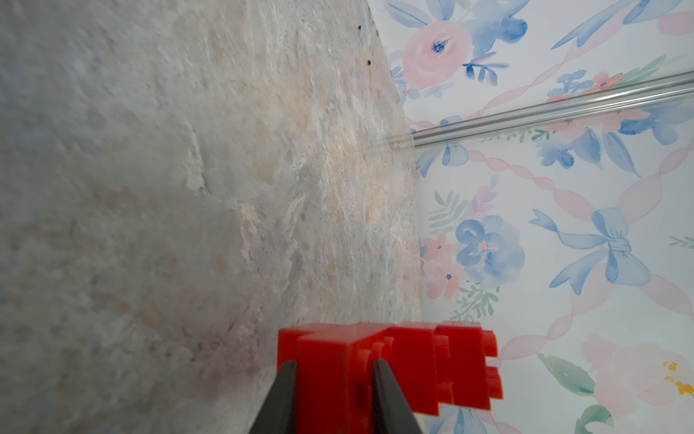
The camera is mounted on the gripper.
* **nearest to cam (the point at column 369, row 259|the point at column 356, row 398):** The point at column 356, row 398.
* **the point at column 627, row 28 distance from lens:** 48.6cm.
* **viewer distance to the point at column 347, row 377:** 8.4cm.
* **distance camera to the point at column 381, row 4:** 42.7cm.
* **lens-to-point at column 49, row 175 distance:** 6.5cm.
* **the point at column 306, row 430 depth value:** 8.3cm.
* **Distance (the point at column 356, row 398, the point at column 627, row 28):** 70.6cm.
